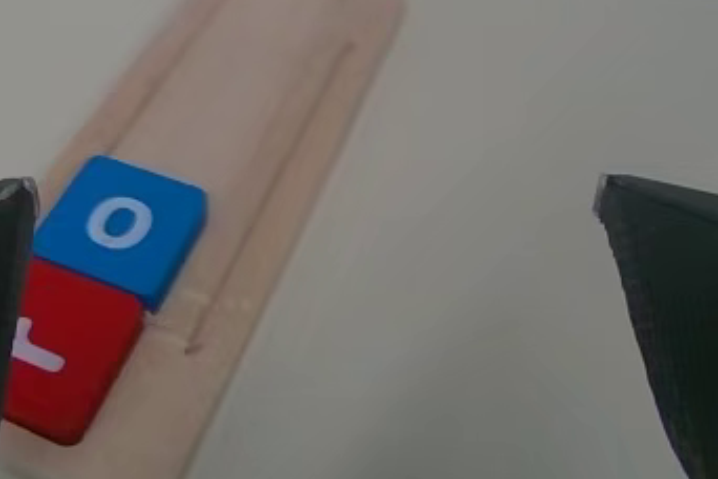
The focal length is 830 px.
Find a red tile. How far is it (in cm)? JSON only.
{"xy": [80, 324], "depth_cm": 16.0}
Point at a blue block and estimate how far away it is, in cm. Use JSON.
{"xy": [122, 225], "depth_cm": 17.6}
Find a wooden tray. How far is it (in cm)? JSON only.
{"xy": [240, 103], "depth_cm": 21.3}
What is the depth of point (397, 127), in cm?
21.1
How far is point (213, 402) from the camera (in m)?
0.157
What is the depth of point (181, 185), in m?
0.185
